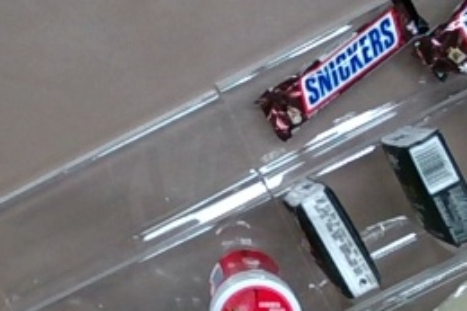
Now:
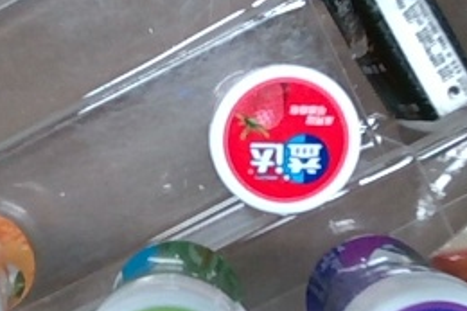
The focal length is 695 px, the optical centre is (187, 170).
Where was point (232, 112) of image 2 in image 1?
[224, 304]
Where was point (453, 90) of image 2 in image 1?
[362, 281]
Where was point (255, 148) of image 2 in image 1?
out of view
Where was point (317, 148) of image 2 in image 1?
out of view
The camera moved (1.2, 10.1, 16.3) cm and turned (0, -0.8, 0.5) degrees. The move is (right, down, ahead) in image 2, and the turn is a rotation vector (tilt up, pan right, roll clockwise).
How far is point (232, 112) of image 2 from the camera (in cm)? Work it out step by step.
In image 1: (224, 304)
Lens distortion: small
Corrected for the turn = (224, 304) rotated by (0, 0.8, -0.5) degrees = (235, 304)
Disparity in y = 304 − 112 = 192 px
Pixels from centre = 304 − 170 = 134 px
Depth = (focal length × move down − pixels from centre × move ahead) / disparity = (695 × 10.1 − 134 × 16.3) / 192 = (7019.5 − 2184.2) / 192 = 4835.3 / 192 = 25.2 cm
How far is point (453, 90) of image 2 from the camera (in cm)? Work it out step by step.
In image 1: (362, 281)
Lens distortion: small
Corrected for the turn = (362, 281) rotated by (0, 0.8, -0.5) degrees = (373, 280)
Disparity in y = 280 − 90 = 190 px
Pixels from centre = 280 − 170 = 110 px
Depth = (focal length × move down − pixels from centre × move ahead) / disparity = (695 × 10.1 − 110 × 16.3) / 190 = (7019.5 − 1793) / 190 = 5226.5 / 190 = 27.5 cm
